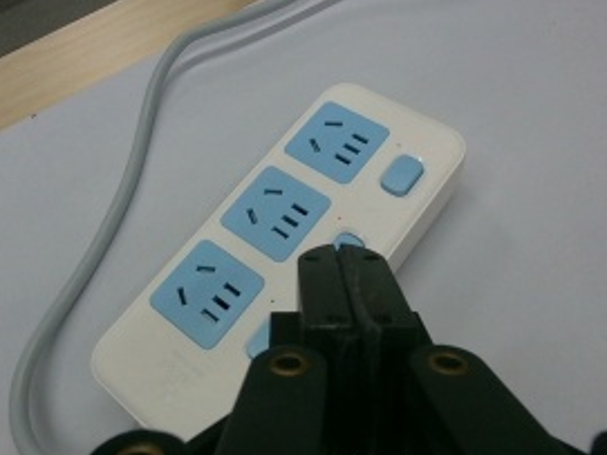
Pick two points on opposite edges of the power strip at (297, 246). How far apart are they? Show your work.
Real size ≈ 16.3 cm
Edges: (139, 418), (419, 115)
Size in pixels = √((419 - 139)² + (418 - 115)²) = 413 px
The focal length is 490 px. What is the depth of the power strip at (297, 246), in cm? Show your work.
Distance from the camera = focal length × real size / size in pixels = 490 × 16.3 / 413 = 19.3 cm
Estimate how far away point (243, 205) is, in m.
0.200
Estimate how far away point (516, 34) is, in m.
0.266
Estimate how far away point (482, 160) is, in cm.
23.2
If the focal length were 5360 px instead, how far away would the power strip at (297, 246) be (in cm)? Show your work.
Distance from the camera = focal length × real size / size in pixels = 5360 × 16.3 / 413 = 211.5 cm
